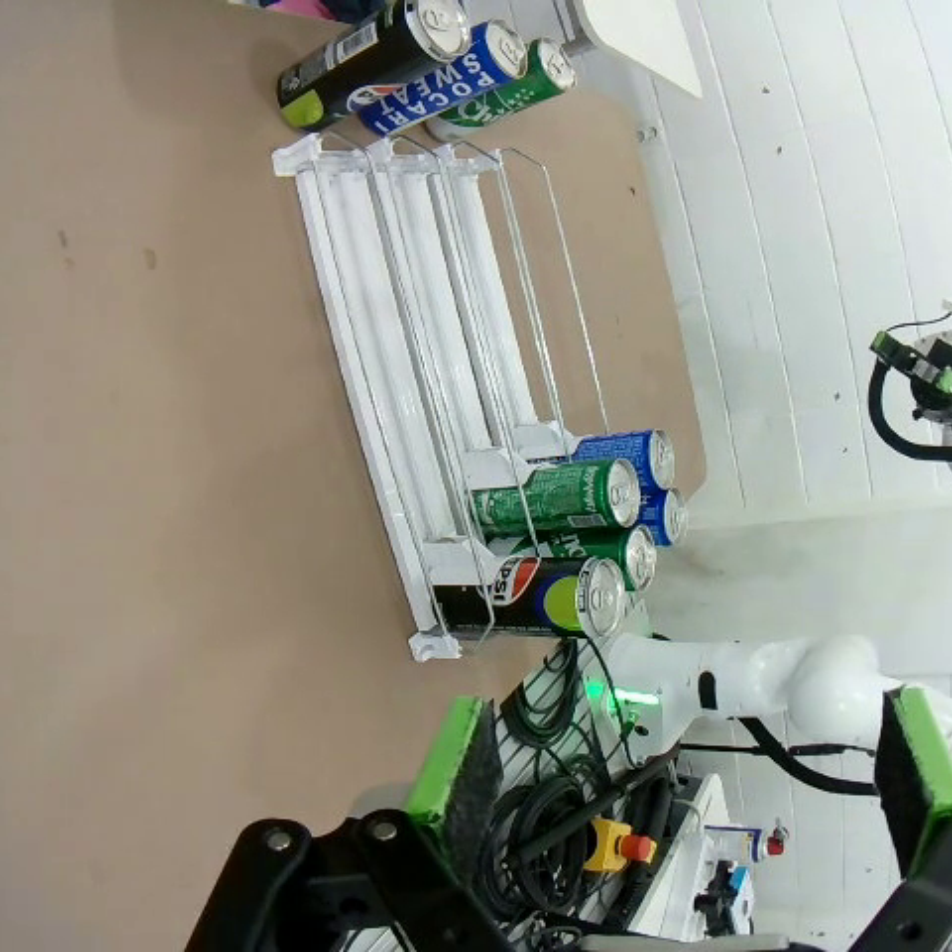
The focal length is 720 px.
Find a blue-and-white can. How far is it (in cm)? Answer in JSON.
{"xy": [492, 60], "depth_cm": 44.4}
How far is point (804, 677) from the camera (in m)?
0.902
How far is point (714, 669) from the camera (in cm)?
97.4
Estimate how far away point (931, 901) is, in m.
0.075
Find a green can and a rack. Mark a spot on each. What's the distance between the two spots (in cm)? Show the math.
Green can: pixel (572, 494), depth ≈ 51.8 cm
Rack: pixel (449, 425), depth ≈ 56.1 cm
Offset in the image plane ≈ 11.2 cm
Depth offset = 56.1 − 51.8 = 4.3 cm
Straight-line distance = √(offset in the image plane² + depth offset²) = √(11.2² + 4.3²) = 12.0 cm
